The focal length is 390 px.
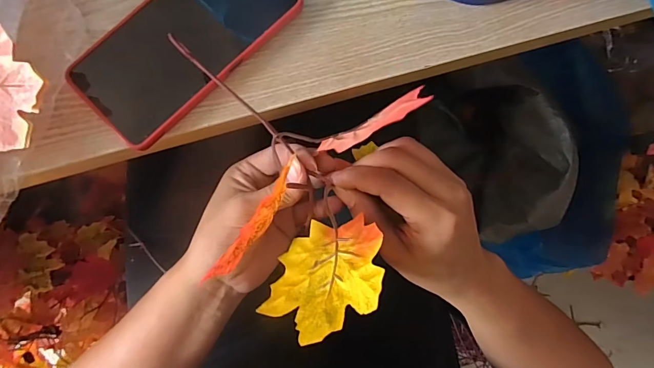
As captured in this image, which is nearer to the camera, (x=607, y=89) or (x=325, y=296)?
(x=325, y=296)

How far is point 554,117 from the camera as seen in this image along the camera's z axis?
25.08 inches

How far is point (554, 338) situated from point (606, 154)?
2.083 ft

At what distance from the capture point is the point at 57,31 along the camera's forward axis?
28.0 centimetres

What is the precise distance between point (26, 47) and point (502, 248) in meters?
0.794

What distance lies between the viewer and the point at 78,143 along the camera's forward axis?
0.928 ft

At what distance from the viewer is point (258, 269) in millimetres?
294

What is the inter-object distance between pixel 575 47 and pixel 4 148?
102.4 centimetres

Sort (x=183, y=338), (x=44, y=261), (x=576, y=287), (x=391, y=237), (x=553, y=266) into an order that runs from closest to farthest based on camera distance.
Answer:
1. (x=391, y=237)
2. (x=183, y=338)
3. (x=44, y=261)
4. (x=553, y=266)
5. (x=576, y=287)

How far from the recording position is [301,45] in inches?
11.74

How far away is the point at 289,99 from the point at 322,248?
0.378 feet

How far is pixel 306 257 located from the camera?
0.274 meters

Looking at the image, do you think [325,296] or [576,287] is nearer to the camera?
[325,296]

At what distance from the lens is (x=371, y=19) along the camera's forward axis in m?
0.304

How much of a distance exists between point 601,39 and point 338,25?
2.569ft

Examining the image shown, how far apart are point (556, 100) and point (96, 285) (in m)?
1.083

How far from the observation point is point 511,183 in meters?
0.717

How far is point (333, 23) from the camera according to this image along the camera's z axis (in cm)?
30.2

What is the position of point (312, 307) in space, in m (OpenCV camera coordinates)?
(-0.009, 0.076, 0.240)

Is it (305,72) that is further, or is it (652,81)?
(652,81)

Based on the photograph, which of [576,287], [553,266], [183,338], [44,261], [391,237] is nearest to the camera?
[391,237]

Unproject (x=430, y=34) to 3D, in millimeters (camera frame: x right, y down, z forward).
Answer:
(82, -118, 306)

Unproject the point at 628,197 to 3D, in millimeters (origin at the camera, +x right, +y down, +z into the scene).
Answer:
(593, 27, 766)
